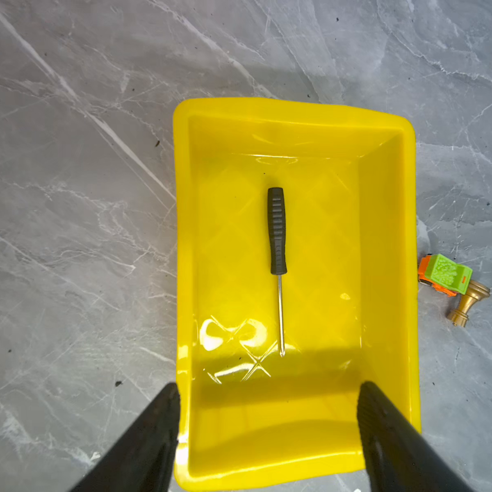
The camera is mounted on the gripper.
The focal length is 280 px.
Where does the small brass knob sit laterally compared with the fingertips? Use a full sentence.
To be in line with the small brass knob, the fingertips should slide 8.1 in right.

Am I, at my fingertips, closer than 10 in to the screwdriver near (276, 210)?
Yes.

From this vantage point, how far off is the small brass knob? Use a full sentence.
Measured from the camera, the small brass knob is 11.0 in away.

